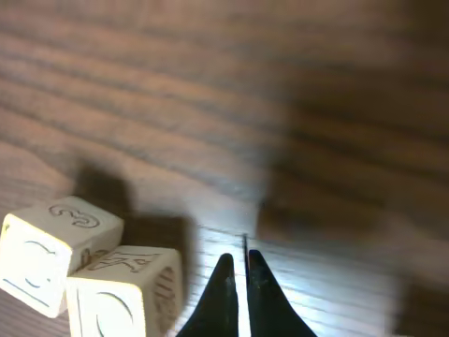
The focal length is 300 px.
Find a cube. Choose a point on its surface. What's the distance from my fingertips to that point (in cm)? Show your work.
Where the fingertips would meet: at (231, 278), depth ~ 9.5 cm
Cube: at (63, 232), depth ~ 10.7 cm
Ahead = object depth - fingertip depth = 10.7 - 9.5 = 1.2 cm
Right of the fingertips ~ -6.0 cm
Down from the fingertips ~ -1.2 cm
Distance = sqrt(ahead**2 + right**2 + down**2) = sqrt(1.2**2 + (-6.0)**2 + (-1.2)**2) = 6.2 cm
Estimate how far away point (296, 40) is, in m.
0.102
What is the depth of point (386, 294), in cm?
10.3
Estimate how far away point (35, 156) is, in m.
0.138
